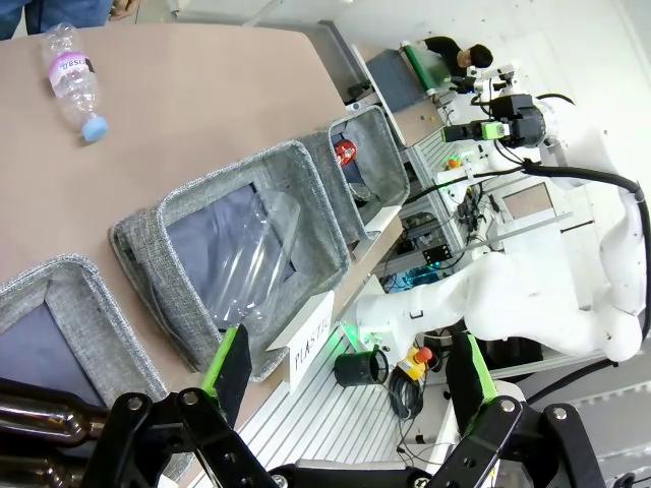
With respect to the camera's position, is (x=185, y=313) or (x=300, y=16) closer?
(x=185, y=313)

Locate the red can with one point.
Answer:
(343, 153)

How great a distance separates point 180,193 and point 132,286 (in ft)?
0.432

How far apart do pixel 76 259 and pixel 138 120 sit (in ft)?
0.890

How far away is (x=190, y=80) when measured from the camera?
0.534 metres

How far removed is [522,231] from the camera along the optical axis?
2.142 metres

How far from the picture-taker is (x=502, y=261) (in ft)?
2.445

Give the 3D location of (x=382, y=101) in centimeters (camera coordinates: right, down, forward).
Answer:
(27.4, -70.5, 164.7)

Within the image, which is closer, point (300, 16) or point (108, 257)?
point (108, 257)

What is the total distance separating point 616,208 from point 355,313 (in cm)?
274.9

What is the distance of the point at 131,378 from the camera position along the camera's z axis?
321 millimetres

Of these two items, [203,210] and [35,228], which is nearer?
[35,228]

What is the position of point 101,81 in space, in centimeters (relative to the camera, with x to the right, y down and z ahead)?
(-30.6, -22.9, 40.2)

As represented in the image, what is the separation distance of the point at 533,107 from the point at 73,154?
0.684m

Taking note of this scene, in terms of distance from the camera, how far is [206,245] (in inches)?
18.90

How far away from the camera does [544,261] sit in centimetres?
212.5

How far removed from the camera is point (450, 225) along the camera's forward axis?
5.947 feet

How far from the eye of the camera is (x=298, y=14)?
8.517 ft
